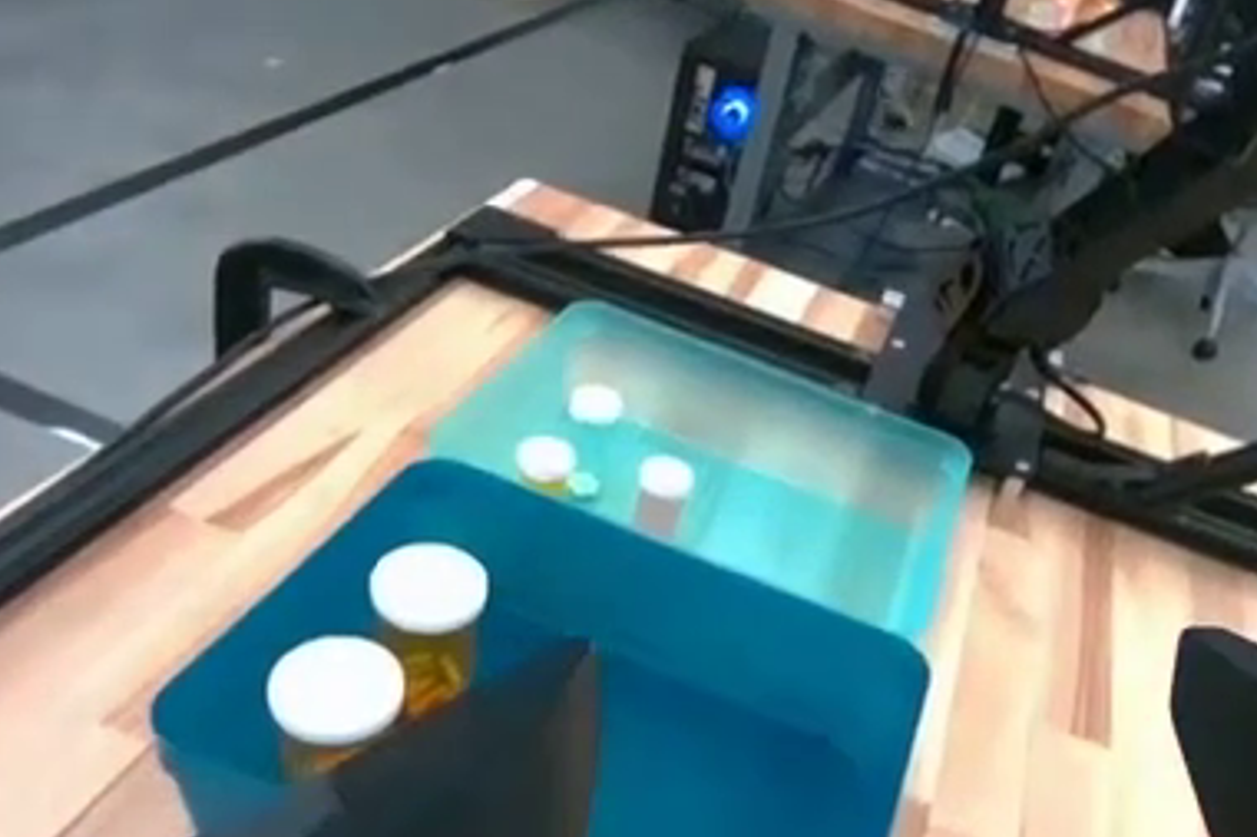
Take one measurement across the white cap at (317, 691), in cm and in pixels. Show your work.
Physical size ≈ 4.4 cm
Edges: (269, 691), (401, 691)
Apparent size = 401 − 269 = 132 px
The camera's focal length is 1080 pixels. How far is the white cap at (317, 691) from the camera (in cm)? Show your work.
Depth = focal length × physical size ÷ apparent size = 1080 × 4.4 ÷ 132 = 36.0 cm
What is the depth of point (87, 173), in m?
2.519
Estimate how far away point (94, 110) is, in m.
2.762
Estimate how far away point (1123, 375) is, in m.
3.146
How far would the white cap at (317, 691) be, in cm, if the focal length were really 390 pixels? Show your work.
Depth = focal length × physical size ÷ apparent size = 390 × 4.4 ÷ 132 = 13.0 cm
